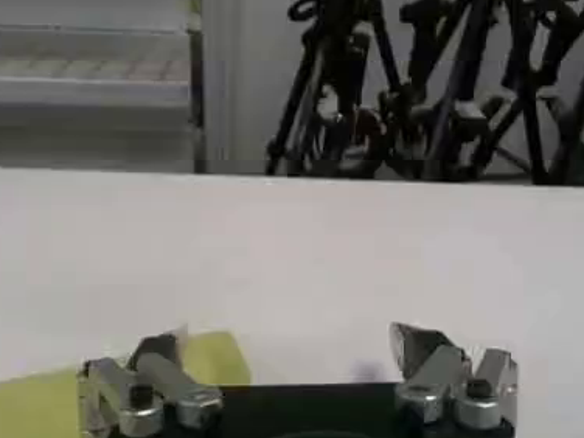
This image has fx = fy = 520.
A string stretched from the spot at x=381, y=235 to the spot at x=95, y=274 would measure 181 mm.
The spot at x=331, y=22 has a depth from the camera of 868 mm.
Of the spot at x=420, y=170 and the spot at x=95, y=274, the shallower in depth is the spot at x=95, y=274.
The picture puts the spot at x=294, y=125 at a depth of 1227 mm.
